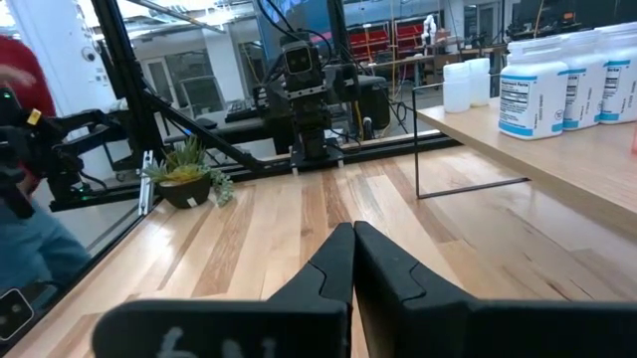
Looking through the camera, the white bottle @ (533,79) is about 10.8 in away.
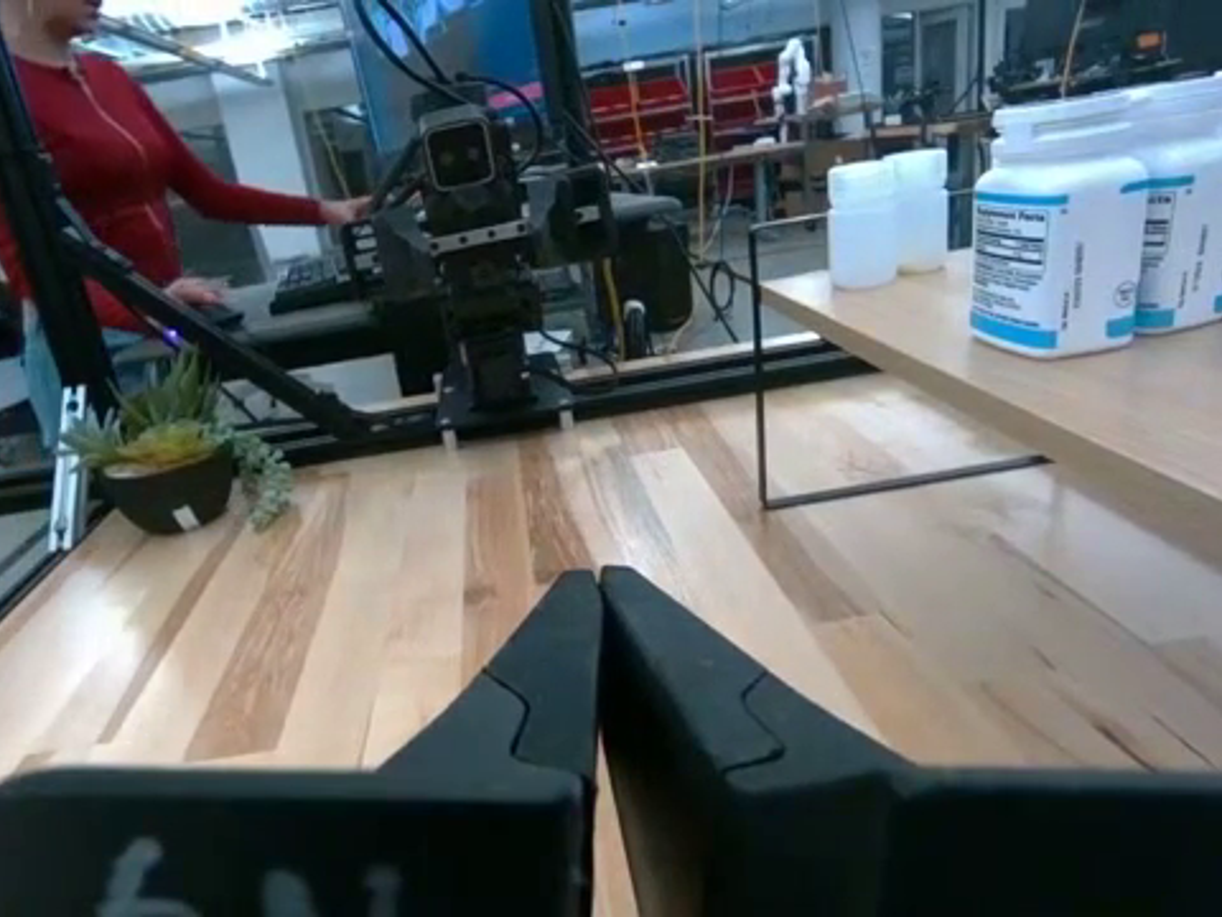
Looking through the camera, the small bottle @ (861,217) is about 16.7 in away.
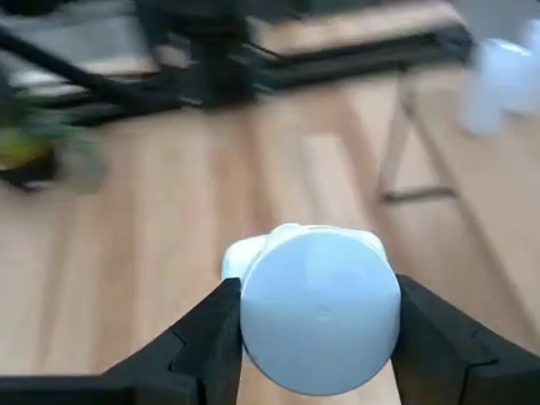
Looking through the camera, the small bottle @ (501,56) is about 11.1 in away.
